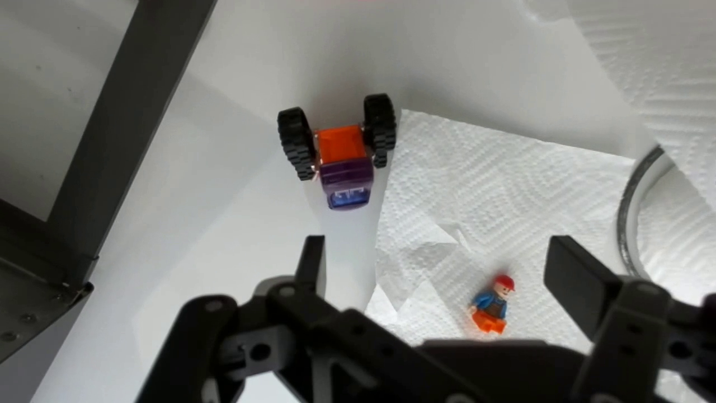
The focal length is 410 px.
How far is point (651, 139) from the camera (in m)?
0.26
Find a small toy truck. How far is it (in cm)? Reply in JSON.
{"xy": [337, 153], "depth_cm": 18.8}
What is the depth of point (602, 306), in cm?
12.5
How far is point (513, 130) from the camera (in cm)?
25.4
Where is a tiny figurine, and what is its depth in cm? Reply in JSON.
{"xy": [488, 308], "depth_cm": 25.9}
